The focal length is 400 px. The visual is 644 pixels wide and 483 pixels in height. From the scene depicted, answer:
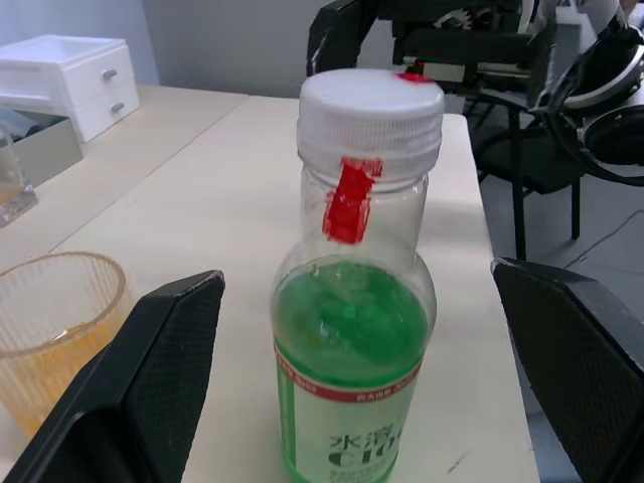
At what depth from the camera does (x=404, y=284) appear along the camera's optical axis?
0.134 meters

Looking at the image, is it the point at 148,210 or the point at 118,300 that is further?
the point at 148,210

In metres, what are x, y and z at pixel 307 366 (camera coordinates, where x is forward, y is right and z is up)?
(0.140, -0.005, -0.045)

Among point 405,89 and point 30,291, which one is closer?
point 405,89

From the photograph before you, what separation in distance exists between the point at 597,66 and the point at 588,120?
40 mm

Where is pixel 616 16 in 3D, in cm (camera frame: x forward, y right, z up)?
(25.2, 18.8, 14.0)

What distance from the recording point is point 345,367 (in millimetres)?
135

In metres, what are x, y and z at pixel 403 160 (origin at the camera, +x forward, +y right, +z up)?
(0.095, 0.020, 0.018)

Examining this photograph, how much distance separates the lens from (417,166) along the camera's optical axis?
0.098 metres

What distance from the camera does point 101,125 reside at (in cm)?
57.2

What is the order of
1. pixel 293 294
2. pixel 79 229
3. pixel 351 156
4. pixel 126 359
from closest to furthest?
pixel 126 359 → pixel 351 156 → pixel 293 294 → pixel 79 229

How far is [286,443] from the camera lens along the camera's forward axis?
18.9 centimetres

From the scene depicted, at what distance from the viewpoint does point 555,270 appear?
0.083 metres

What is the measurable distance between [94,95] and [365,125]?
594mm

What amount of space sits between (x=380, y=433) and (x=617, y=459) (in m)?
0.110

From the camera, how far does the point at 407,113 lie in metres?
0.090

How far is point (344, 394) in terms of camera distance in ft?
0.464

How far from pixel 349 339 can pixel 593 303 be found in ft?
0.251

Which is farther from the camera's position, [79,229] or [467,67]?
[79,229]

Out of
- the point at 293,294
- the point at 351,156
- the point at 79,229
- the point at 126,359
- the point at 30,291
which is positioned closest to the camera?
the point at 126,359

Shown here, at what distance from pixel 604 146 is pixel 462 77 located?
0.187 metres

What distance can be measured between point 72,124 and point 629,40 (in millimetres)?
598

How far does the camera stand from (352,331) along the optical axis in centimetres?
13.1
